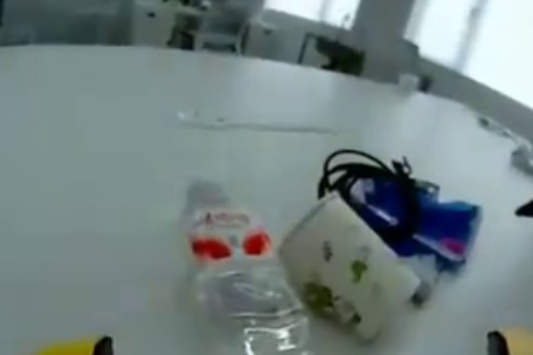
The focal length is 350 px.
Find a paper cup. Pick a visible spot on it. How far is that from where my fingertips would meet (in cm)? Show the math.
Where the fingertips would meet: pixel (282, 325), depth ~ 12.4 cm
Paper cup: pixel (344, 271), depth ~ 20.4 cm
Ahead = object depth - fingertip depth = 20.4 - 12.4 = 8.0 cm
Right of the fingertips ~ 3.5 cm
Down from the fingertips ~ -0.2 cm
Total distance = sqrt(ahead**2 + right**2 + down**2) = sqrt(8.0**2 + 3.5**2 + (-0.2)**2) = 8.7 cm
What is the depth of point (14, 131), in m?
0.319
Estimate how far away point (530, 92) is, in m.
1.938
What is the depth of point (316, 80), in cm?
103.3
